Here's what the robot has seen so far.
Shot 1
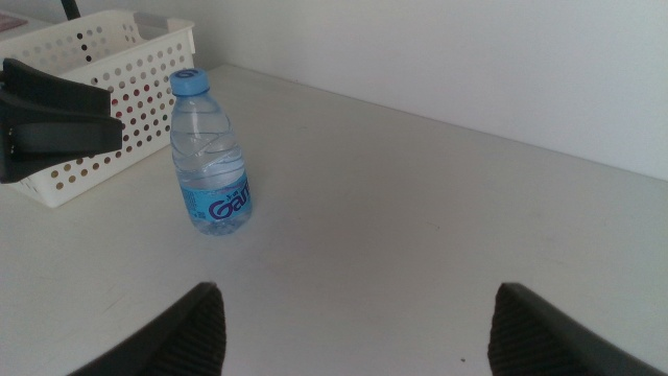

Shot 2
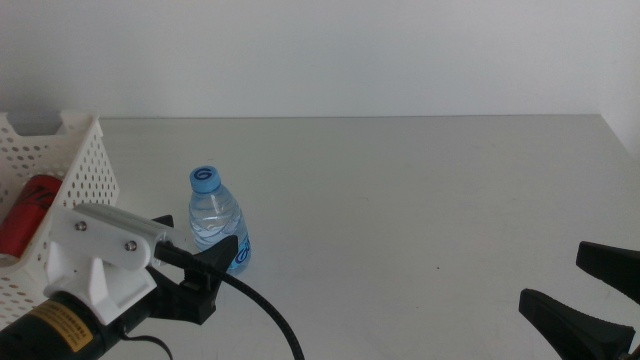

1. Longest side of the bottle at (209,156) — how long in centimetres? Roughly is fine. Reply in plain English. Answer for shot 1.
The length of the bottle at (209,156) is about 16 cm.
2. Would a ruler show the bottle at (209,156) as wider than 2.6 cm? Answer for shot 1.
Yes
